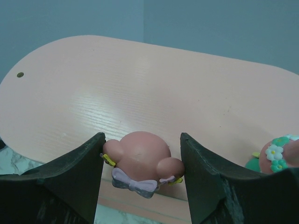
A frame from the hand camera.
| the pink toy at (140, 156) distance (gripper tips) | 3.1 cm. |
